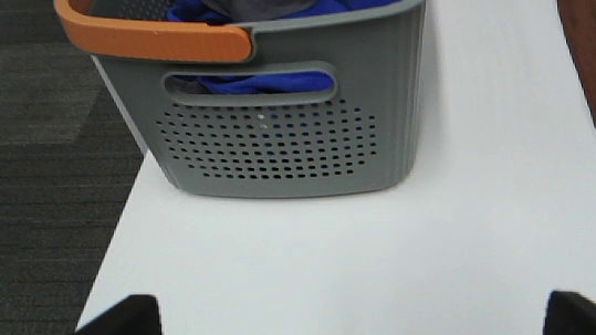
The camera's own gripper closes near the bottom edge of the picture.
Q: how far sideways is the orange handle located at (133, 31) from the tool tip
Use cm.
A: 13.4 cm to the left, more or less.
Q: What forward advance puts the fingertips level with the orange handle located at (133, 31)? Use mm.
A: 259 mm from the fingertips.
